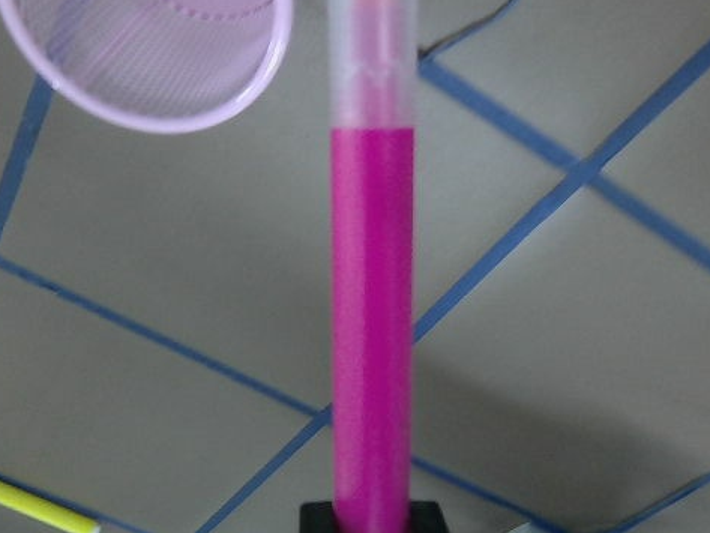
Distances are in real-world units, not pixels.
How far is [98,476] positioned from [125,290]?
21.4 cm

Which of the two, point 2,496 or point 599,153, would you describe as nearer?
point 599,153

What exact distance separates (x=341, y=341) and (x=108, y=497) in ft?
1.67

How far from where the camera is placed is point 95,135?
1.149 feet

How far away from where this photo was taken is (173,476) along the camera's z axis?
0.54 m

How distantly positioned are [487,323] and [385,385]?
0.950 ft

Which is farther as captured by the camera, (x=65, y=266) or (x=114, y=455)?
(x=114, y=455)

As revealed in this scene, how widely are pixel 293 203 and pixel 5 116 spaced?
0.498 ft

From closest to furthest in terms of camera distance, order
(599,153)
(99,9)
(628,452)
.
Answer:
(99,9)
(599,153)
(628,452)

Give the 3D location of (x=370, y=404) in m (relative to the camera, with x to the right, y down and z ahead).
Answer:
(0.003, 0.026, 0.132)

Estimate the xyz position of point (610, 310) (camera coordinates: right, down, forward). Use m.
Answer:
(0.143, 0.025, 0.399)

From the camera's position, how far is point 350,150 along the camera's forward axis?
0.12 metres

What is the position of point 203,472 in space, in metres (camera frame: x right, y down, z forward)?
(-0.117, 0.160, 0.531)

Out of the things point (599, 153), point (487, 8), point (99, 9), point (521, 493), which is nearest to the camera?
point (99, 9)

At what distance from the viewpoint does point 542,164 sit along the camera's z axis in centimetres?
34.5

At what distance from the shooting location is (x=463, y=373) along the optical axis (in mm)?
440

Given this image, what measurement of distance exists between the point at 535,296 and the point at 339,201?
0.956 feet

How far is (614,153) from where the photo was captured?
13.32 inches

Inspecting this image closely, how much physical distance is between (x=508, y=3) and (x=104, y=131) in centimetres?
20.0

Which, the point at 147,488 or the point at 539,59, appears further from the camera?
the point at 147,488

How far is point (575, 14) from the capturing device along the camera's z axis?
11.82 inches

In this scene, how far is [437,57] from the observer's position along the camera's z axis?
315mm

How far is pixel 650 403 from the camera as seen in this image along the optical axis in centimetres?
44.4
